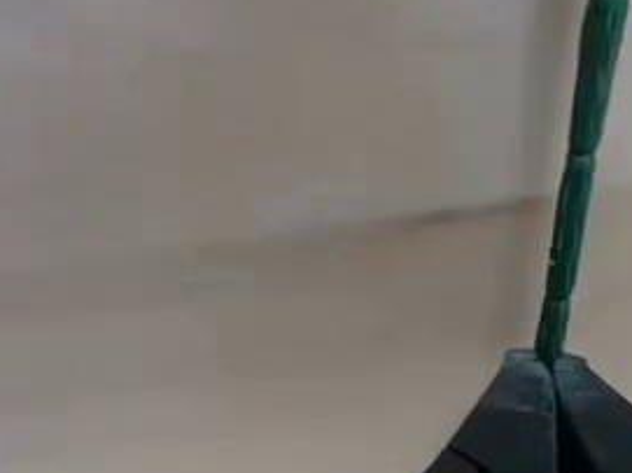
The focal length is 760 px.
How far is pixel [523, 471] from me, looking through this camera?
Answer: The camera sees pixel [523, 471] at a depth of 6.7 centimetres.
4.1 centimetres — is pixel [425, 82] closer than that to the camera? Write 1 for yes and 0 for no.
Answer: 0
Estimate how far from the lens pixel [12, 168] is.
Answer: From the viewpoint of this photo, pixel [12, 168] is 10.2 centimetres away.
Range to pixel [458, 394]?
Answer: Pixel [458, 394] is at a depth of 12.1 centimetres.
Report the depth value at pixel [544, 131].
Answer: From where the picture was taken, pixel [544, 131] is about 10.3 centimetres away.
Tell me the distance from the camera to pixel [206, 313].
Answer: The camera sees pixel [206, 313] at a depth of 11.2 centimetres.
